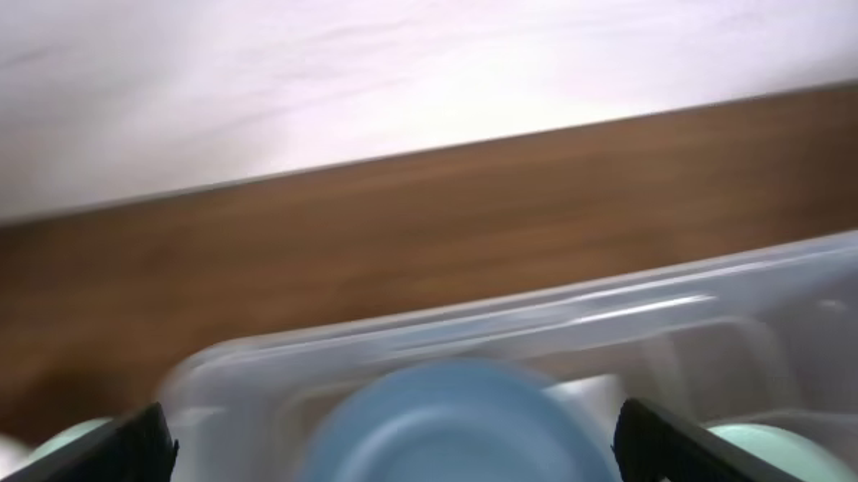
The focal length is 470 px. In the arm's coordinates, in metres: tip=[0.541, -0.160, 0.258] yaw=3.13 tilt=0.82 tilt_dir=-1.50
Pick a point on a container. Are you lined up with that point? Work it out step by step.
Container: pixel (721, 333)
Where the gripper would land if lowered straight down: (427, 433)
Offset right in the picture ≈ 0.217 m
Offset up in the picture ≈ 0.070 m
Picture right, in the arm's axes = (cos(yaw), sin(yaw)) = (cos(3.13), sin(3.13)) = (-1.000, 0.012)
Picture up, in the arm's axes = (-sin(yaw), cos(yaw)) = (-0.012, -1.000)
Move = offset right × picture right + offset up × picture up = 0.217 × (-1.000, 0.012) + 0.070 × (-0.012, -1.000) = (-0.218, -0.067) m
Target = tip + move = (0.541, -0.160) + (-0.218, -0.067) = (0.323, -0.227) m
Length of the move = √((-0.218)² + (-0.067)²) = 0.228 m
Lined up (within 0.02 m)? 0.228 ≥ 0.02, so no
